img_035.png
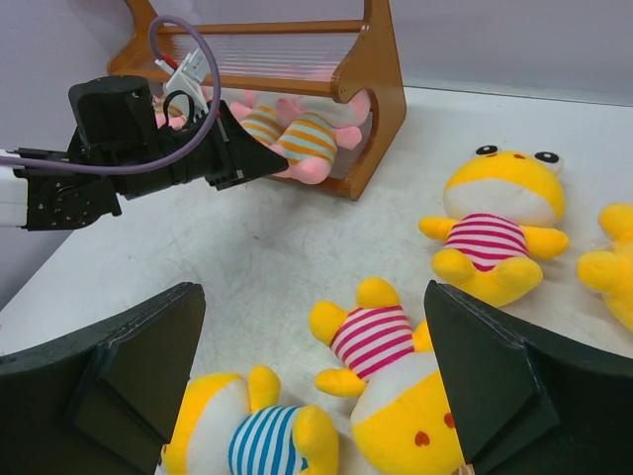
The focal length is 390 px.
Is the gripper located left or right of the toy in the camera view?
left

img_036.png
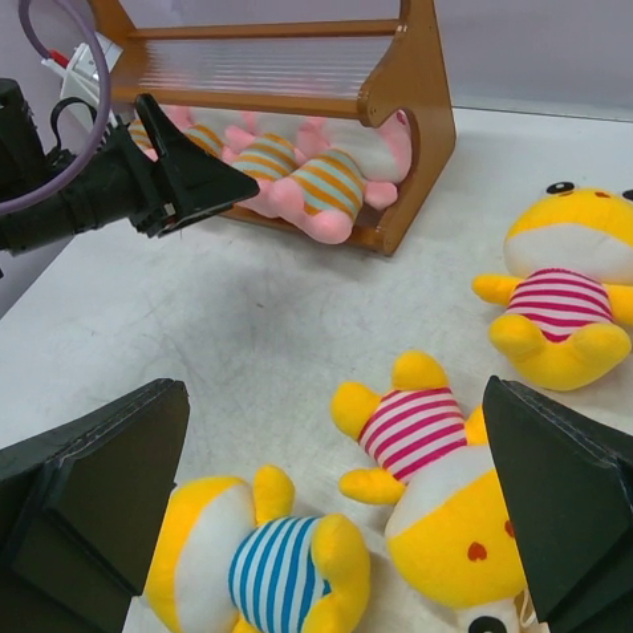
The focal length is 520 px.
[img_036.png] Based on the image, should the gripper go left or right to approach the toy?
right

